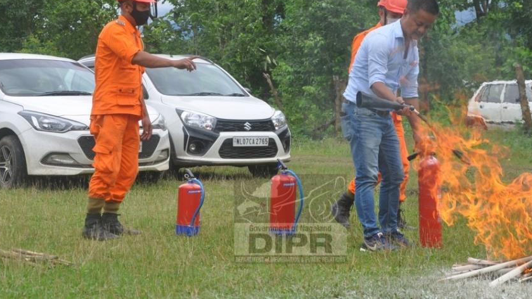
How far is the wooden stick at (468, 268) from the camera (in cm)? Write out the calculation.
Edge pixels: (451, 271), (480, 266)
Actual size ≈ 19.2 cm
Apparent size = √((480 - 451)² + (271 - 266)²) = 29 px
Focal length ≈ 880 px
Depth = focal length · actual size / apparent size = 880 · 19.2 / 29 = 582.6 cm
